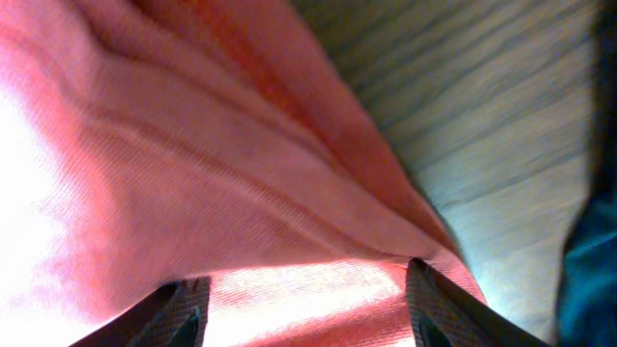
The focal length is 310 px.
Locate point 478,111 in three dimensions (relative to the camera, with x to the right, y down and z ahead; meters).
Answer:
(0.043, -0.015, 0.078)

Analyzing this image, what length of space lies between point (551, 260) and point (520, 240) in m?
0.01

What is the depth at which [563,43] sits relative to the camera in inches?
2.83

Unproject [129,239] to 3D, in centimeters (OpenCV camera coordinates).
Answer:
(-4.9, 1.9, 8.7)

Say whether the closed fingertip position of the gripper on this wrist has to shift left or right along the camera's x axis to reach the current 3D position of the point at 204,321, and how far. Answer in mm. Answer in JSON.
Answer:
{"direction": "left", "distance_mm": 30}

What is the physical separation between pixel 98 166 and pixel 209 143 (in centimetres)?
2.9

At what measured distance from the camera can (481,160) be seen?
0.274ft

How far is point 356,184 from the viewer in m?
0.09

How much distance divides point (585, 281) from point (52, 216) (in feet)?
0.51

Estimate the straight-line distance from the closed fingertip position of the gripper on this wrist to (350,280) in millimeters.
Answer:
15

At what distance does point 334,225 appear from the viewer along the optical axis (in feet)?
0.29

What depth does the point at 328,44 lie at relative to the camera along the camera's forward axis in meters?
0.07

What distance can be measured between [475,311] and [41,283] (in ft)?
0.39

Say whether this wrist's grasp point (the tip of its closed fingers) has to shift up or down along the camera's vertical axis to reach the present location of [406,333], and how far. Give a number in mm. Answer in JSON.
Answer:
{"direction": "down", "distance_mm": 21}

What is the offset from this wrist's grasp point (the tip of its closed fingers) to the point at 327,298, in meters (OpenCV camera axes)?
(0.007, 0.007, 0.008)

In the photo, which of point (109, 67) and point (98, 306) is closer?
point (109, 67)

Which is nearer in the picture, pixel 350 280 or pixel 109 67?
pixel 109 67

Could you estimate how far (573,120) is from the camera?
0.260 ft

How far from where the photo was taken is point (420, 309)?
0.08 meters

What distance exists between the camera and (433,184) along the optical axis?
86 mm

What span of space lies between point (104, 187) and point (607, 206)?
0.13 metres

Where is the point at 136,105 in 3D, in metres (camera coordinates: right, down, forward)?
(-0.040, -0.016, 0.073)

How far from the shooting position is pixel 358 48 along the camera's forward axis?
72mm
